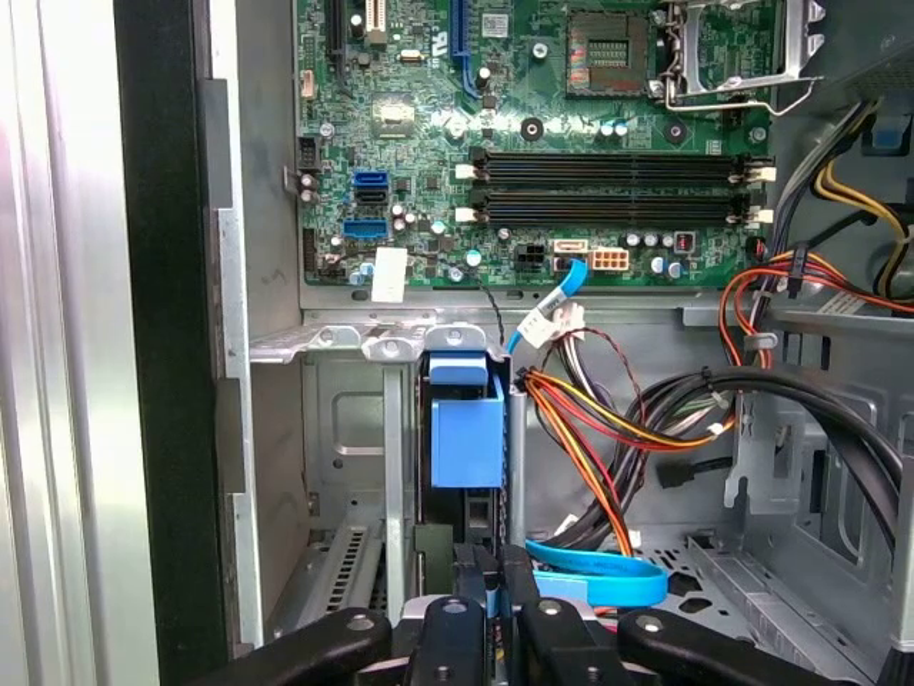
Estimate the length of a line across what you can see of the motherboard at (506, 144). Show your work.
Real span ≈ 24.3 cm
Endpoints: (297, 144), (766, 144)
Span in the image = 766 - 297 = 469 px
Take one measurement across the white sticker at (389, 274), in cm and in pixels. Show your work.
Real span ≈ 2.4 cm
Endpoints: (387, 302), (391, 247)
Span in the image = √((391 - 387)² + (302 - 247)²) = 55 px
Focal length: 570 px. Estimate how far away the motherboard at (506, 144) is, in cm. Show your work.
Depth = focal length × real span / span in the image = 570 × 24.3 / 469 = 29.5 cm
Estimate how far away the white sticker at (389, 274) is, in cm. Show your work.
Depth = focal length × real span / span in the image = 570 × 2.4 / 55 = 24.9 cm
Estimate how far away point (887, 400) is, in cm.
21.8
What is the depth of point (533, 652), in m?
0.10
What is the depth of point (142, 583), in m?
0.33
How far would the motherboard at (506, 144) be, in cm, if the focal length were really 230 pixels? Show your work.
Depth = focal length × real span / span in the image = 230 × 24.3 / 469 = 11.9 cm
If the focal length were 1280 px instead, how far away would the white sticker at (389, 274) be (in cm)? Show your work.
Depth = focal length × real span / span in the image = 1280 × 2.4 / 55 = 55.9 cm
